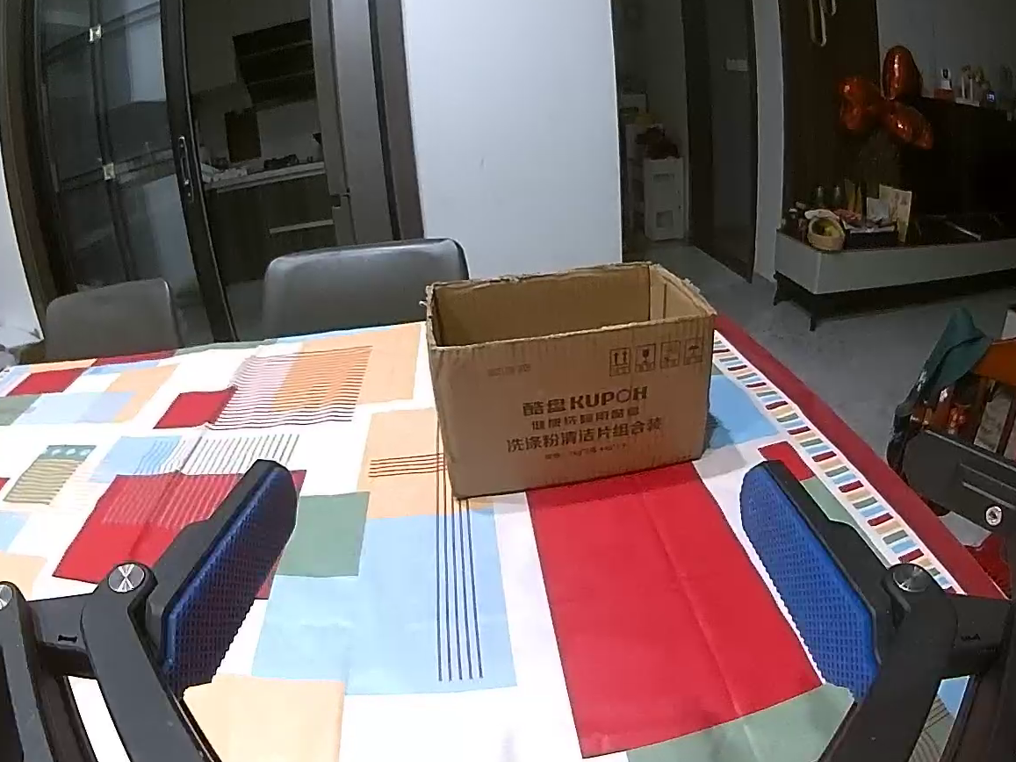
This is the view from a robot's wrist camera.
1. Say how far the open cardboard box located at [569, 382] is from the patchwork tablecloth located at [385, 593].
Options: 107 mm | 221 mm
221 mm
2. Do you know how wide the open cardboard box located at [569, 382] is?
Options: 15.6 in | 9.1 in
9.1 in
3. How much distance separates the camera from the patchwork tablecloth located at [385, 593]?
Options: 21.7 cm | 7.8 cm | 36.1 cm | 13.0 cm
36.1 cm
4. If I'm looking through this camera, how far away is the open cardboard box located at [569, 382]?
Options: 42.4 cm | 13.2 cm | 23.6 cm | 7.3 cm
42.4 cm
